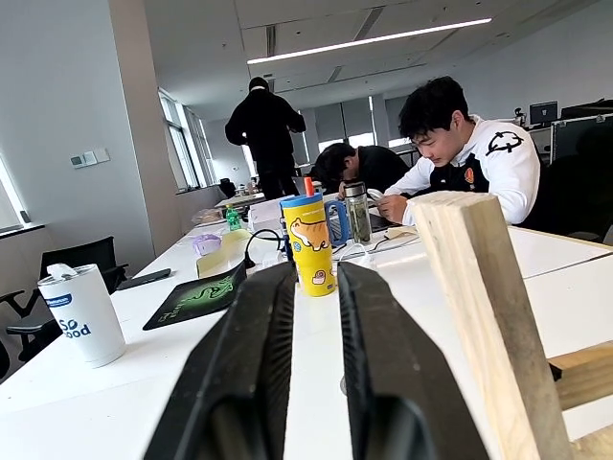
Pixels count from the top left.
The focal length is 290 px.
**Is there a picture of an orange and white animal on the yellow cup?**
Yes, the yellow cup has an orange and white animal pictured on it.

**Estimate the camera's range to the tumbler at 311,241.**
About 562 millimeters

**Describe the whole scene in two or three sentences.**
A dark two-fingered gripper reaches over a long white table in an office-like room, with cups, a dark mat and other items spread across the table. Two people sit with their heads bent down on the right side, and another person in dark clothes stands farther back. Windows line the left side of the room and a piece of wood rises in the right foreground.

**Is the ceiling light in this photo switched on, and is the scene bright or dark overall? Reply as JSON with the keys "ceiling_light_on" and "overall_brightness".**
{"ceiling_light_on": true, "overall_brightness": "bright"}

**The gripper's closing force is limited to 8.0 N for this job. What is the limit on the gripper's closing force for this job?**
The closing force is limited to 8.0 N.

